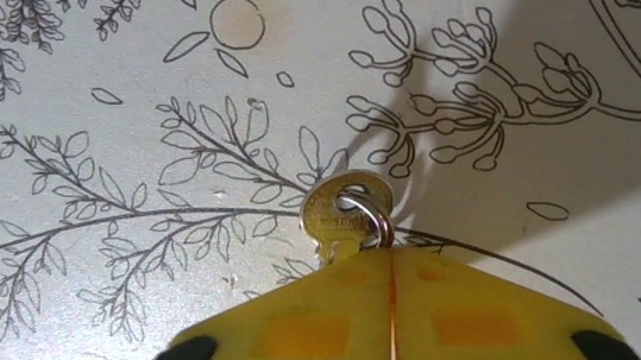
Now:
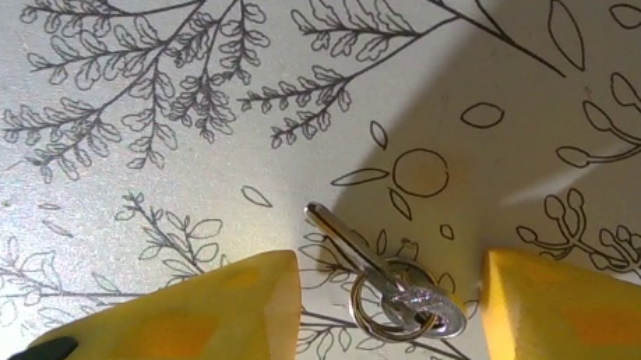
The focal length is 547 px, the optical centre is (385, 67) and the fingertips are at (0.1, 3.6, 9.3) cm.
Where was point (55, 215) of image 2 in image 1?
out of view
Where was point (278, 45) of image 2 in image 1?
out of view
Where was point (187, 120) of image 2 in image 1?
[24, 37]
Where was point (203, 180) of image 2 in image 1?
[57, 94]
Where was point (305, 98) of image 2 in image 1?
out of view
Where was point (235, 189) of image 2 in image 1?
[86, 94]
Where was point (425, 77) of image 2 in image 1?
out of view
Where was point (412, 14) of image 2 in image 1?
out of view
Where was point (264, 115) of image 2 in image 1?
[83, 9]
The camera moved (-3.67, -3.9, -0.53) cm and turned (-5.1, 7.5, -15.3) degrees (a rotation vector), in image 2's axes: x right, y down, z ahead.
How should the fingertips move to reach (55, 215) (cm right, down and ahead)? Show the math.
In image 1: out of view, so can't triangulate
Estimated depth ≈ 9.5 cm
Right of the camera = (x - centre x) * depth / focal length = (55 - 385) * 9.5 / 547 = -5.7 cm
Down from the camera = (y - centre y) * depth / focal length = (215 - 67) * 9.5 / 547 = 2.6 cm
Offset = (right, down, depth) - fingertips = (-5.7, 2.6, 9.5) - (0.1, 3.6, 9.3) = (-5.8, -1.0, 0.2) cm
If I closed now, would that point be between the fingertips? no
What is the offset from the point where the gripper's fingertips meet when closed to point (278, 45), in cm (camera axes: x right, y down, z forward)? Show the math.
In image 1: out of view, so can't triangulate
Estimated depth ≈ 8.2 cm
Right of the camera = (x - centre x) * depth / focal length = (278 - 385) * 8.2 / 547 = -1.6 cm
Down from the camera = (y - centre y) * depth / focal length = (45 - 67) * 8.2 / 547 = -0.3 cm
Offset = (right, down, depth) - fingertips = (-1.6, -0.3, 8.2) - (0.1, 3.6, 9.3) = (-1.7, -3.9, -1.1) cm
If I closed now, would that point be between the fingertips? no
